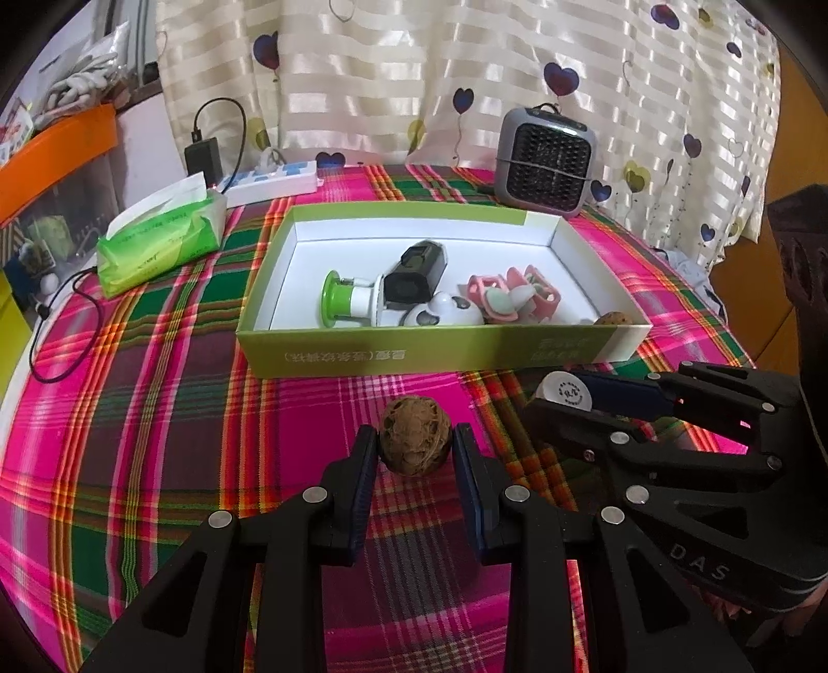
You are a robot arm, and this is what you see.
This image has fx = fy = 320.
Question: Looking at the brown walnut, how wide is it in inches? Digits only.
Answer: 1.0

Question: Is it the brown walnut or the grey heater that's farther from the camera?
Answer: grey heater

Question: how far between the grey heater at (544,169) and the green tissue pack at (161,244)
Report lengths in inches. Digits only.
Answer: 15.9

Question: Please compare the green tissue pack and the white power strip and say which is nearer to the camera.
Answer: green tissue pack

